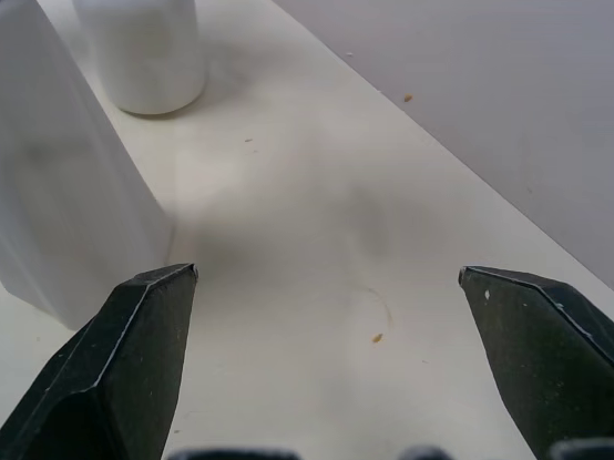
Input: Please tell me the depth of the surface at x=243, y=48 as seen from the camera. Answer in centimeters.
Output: 35.5 centimeters
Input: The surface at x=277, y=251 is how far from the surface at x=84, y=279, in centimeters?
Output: 10.2 centimeters
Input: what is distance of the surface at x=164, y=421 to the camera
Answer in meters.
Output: 0.078 meters
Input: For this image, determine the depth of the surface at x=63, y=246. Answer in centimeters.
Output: 16.3 centimeters
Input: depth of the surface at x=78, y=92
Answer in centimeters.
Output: 14.3 centimeters
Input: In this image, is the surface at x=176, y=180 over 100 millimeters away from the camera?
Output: yes
